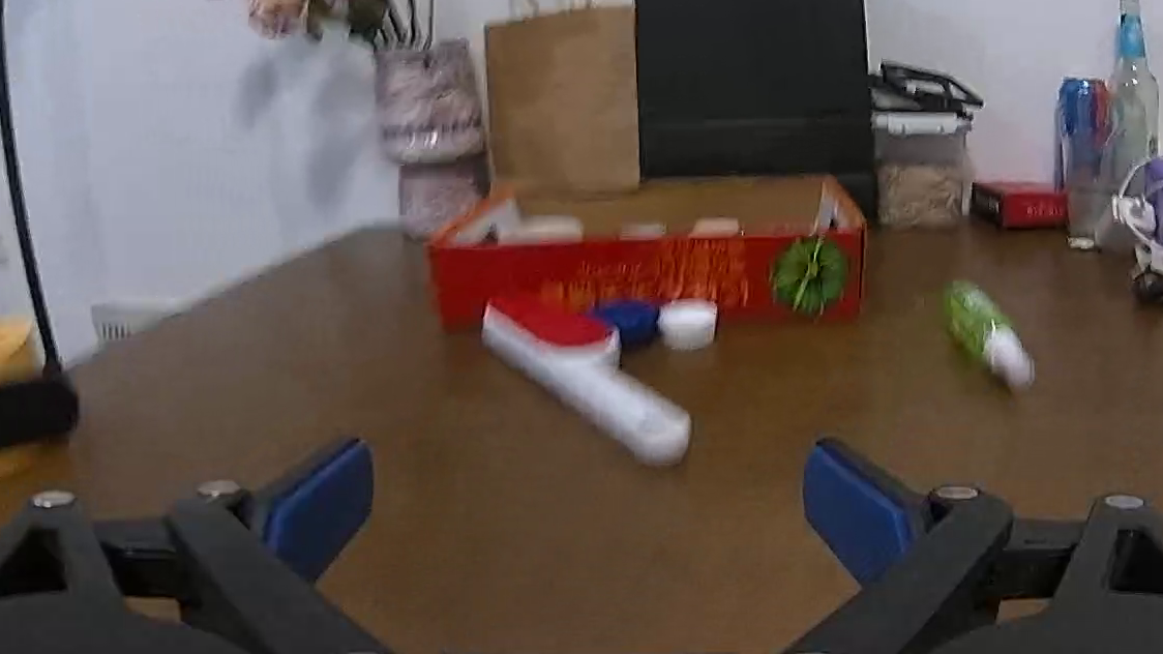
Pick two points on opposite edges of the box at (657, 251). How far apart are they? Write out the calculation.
Real size ≈ 32.1 cm
Endpoints: (430, 258), (864, 245)
Size in the image = √((864 − 430)² + (258 − 245)²) = 434 px
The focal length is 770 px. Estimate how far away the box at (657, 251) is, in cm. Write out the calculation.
Distance from the camera = focal length × real size / size in the image = 770 × 32.1 / 434 = 57.0 cm
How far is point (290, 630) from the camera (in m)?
0.061
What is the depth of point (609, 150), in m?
0.882
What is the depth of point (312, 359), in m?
0.553
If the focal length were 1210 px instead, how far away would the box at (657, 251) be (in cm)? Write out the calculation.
Distance from the camera = focal length × real size / size in the image = 1210 × 32.1 / 434 = 89.5 cm
